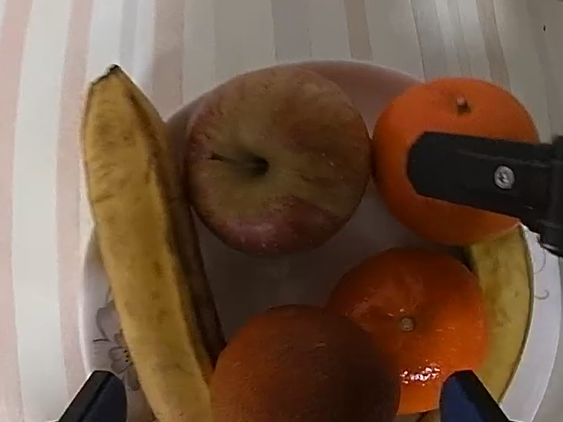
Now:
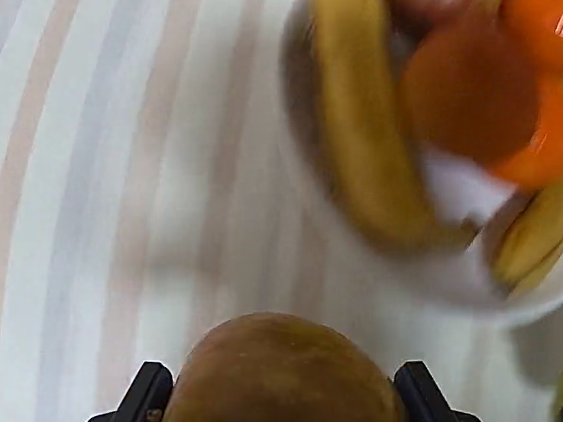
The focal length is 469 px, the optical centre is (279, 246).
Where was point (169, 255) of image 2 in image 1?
out of view
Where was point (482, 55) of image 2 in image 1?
[292, 409]
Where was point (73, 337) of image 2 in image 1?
out of view
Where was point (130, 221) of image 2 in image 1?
out of view
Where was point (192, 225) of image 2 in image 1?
out of view
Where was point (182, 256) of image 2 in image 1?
out of view
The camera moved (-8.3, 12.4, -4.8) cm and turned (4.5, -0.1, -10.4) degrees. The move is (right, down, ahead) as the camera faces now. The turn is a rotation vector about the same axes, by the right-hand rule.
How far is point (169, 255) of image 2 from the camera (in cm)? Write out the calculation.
In image 1: out of view, so can't triangulate
Depth by eye ≈ 21.6 cm
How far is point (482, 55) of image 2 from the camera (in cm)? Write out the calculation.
In image 1: (292, 409)
Lens distortion: too large to triangulate
Depth by eye ≈ 15.8 cm
